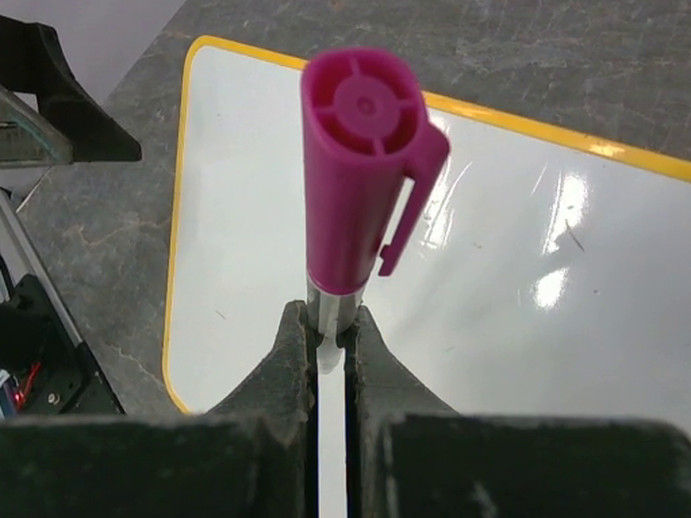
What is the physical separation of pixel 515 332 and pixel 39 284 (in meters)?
0.574

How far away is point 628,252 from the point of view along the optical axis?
0.598 ft

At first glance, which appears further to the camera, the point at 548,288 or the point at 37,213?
the point at 37,213

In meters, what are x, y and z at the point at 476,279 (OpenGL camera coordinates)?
(0.054, -0.008, -0.218)

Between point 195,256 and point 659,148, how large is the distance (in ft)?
1.054

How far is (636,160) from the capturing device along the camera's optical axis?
6.89 inches

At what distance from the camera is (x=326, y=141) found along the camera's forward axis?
0.176 feet

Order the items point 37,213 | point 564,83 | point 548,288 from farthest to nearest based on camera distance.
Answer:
point 37,213 > point 564,83 > point 548,288

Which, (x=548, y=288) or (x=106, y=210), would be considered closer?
(x=548, y=288)

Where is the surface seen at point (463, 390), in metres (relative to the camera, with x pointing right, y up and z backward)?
(0.051, -0.056, -0.228)

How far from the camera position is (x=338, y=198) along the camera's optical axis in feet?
0.204

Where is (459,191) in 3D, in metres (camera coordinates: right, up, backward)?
(0.047, 0.028, -0.217)

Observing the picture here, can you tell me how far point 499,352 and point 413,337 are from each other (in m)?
0.042

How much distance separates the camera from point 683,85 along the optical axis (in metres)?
0.354

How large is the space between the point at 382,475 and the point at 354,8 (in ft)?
1.876

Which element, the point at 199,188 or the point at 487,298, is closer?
the point at 487,298

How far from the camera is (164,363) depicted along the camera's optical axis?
42.8 cm

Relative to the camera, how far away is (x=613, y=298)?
187 millimetres

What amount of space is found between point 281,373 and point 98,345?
1.641 feet

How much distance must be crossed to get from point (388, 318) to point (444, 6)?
0.354m

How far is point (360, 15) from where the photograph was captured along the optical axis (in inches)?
20.85

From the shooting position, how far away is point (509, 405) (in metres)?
0.214

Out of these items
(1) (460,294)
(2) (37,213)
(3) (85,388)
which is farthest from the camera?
(2) (37,213)
